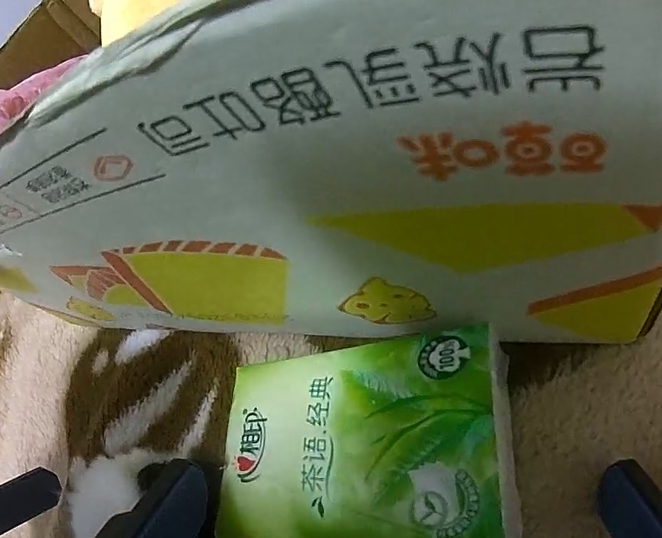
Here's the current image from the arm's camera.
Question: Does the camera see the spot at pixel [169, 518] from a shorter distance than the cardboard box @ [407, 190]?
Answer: nope

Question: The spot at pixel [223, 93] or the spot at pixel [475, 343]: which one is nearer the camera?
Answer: the spot at pixel [223, 93]

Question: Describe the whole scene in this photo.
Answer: A large pale carton with Chinese writing and cartoon artwork lies upside down on a soft, fuzzy blanket. A pack with leaf artwork and Chinese text sits in front of it. Dark gripper fingers show at the lower left and right edges.

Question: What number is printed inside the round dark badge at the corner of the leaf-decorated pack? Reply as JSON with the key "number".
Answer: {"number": 100}

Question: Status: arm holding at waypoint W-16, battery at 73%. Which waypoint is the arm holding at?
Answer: Waypoint W-16

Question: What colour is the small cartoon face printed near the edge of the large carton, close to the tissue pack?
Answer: The cartoon face is yellow.

